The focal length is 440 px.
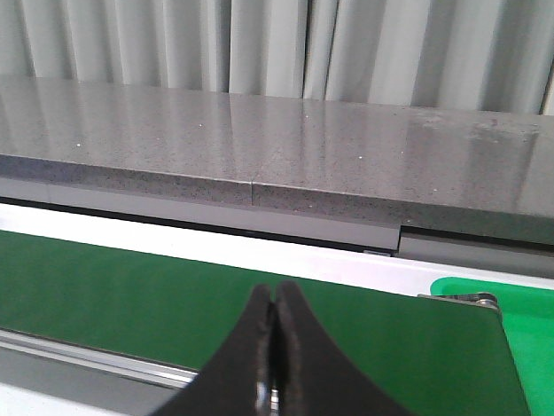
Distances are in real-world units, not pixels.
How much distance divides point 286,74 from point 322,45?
0.12m

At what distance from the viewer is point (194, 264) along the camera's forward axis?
49.1 cm

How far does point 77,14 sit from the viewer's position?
1.27 m

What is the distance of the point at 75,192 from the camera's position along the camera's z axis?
73.4 cm

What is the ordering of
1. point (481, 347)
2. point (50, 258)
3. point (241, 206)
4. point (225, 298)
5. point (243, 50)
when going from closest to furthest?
point (481, 347)
point (225, 298)
point (50, 258)
point (241, 206)
point (243, 50)

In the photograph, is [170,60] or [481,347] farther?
[170,60]

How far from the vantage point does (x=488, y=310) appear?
43.2 centimetres

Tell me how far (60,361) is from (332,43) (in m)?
0.99

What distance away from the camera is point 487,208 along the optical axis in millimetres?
593

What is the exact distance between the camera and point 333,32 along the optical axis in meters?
1.12

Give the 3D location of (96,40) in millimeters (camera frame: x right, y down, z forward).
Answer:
(-548, -508, 1320)

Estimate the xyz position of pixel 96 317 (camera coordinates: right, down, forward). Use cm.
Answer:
(-16.8, 10.1, 41.0)

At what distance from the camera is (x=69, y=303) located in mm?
427

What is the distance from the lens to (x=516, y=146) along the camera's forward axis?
0.86 meters

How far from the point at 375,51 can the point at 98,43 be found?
2.712ft

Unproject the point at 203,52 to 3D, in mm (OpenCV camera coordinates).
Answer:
(-212, -446, 1250)

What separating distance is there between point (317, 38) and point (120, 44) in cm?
58.3

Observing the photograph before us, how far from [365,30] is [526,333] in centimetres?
85.8

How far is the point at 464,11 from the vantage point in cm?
106.6

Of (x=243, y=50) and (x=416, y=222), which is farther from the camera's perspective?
(x=243, y=50)

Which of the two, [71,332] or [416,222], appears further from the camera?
[416,222]

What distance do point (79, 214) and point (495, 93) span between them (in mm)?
1034

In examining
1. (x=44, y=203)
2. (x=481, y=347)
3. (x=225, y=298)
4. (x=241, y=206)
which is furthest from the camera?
(x=44, y=203)
